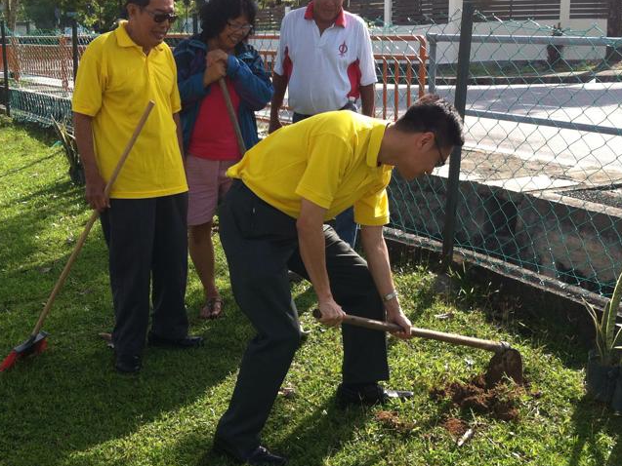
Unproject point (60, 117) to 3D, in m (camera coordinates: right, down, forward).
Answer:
(-3.53, -1.63, 11.58)

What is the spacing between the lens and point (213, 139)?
4.46 m

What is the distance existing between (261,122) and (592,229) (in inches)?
180

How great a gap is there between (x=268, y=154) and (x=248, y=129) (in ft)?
5.18

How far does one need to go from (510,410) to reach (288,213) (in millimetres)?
1342

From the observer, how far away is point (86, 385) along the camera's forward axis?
3914 mm

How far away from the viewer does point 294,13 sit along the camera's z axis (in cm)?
469

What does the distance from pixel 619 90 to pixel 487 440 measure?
35.8ft

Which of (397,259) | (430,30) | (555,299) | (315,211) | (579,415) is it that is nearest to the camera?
(315,211)

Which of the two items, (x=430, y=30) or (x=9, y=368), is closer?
(x=9, y=368)

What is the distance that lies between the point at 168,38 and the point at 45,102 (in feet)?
12.6

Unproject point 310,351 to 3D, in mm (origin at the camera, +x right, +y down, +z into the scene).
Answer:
(-4, 615, 4245)

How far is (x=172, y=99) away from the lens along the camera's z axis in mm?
4136

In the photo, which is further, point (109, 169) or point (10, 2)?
point (10, 2)

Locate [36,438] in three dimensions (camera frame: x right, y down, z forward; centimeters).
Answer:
(-114, 86, 345)

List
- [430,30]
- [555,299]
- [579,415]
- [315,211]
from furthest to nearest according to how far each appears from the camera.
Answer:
[430,30], [555,299], [579,415], [315,211]

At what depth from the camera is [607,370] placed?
3502 mm

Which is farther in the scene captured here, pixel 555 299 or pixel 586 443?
pixel 555 299

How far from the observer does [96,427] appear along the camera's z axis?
3.52 m

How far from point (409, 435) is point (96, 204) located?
69.5 inches

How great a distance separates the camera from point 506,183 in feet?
17.5

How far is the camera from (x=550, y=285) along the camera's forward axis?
4.42 meters

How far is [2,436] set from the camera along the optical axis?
3.47m
